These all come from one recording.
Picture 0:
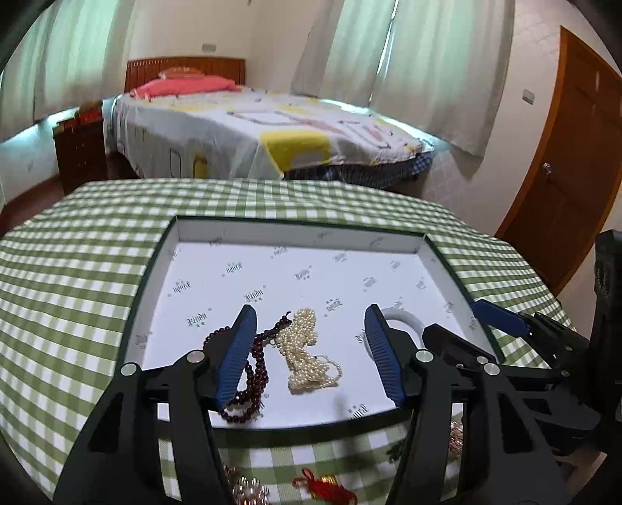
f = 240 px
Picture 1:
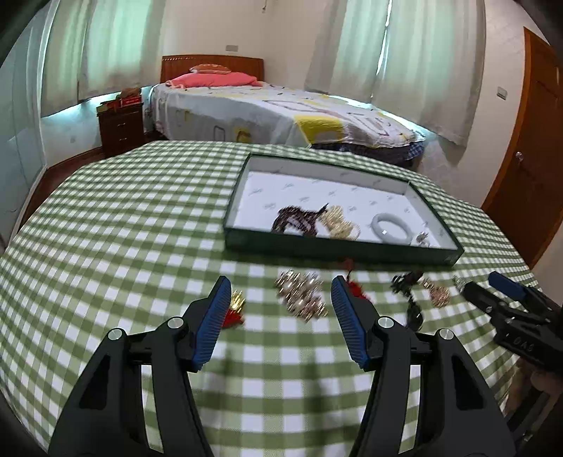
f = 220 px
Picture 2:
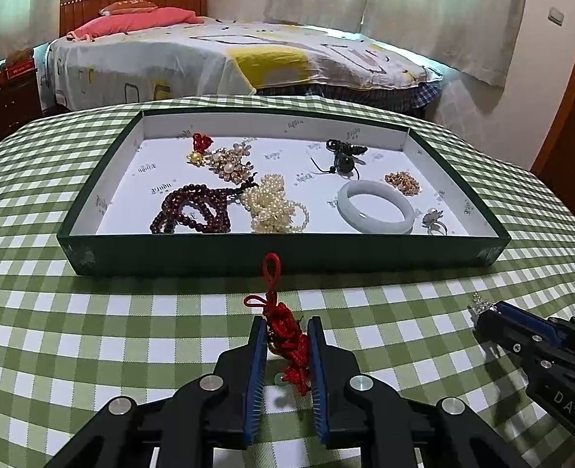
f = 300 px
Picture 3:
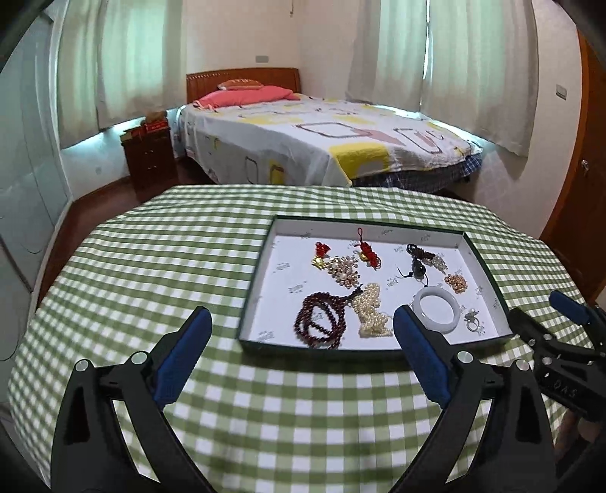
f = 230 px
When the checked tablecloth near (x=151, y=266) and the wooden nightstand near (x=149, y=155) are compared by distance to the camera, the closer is the checked tablecloth.
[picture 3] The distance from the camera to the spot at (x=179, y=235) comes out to 0.37 meters.
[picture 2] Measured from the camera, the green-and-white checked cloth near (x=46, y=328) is 0.13 meters away.
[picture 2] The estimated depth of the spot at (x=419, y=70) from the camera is 1.23 meters.
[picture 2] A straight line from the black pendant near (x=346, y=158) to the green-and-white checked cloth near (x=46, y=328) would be 0.29 meters long.
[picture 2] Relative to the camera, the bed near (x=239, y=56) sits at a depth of 0.49 meters.
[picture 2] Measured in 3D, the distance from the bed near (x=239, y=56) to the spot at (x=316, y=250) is 0.48 meters.
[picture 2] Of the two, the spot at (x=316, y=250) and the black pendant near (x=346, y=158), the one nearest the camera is the spot at (x=316, y=250).
